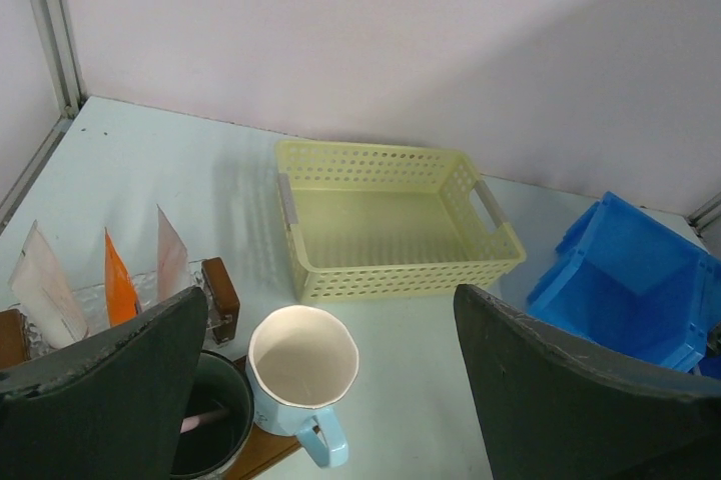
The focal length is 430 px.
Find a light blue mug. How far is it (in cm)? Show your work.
Position in the image: (302, 369)
Endpoints: (294, 435), (309, 307)
Apparent span = √((309 - 294)² + (435 - 307)²) = 129 px
Actual span ≈ 10.1 cm
Depth = focal length · actual span / apparent span = 430 · 10.1 / 129 = 33.7 cm
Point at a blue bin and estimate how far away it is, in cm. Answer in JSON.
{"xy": [618, 294], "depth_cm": 65.6}
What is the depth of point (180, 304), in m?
0.124
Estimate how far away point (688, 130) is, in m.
0.727
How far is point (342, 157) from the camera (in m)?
0.605
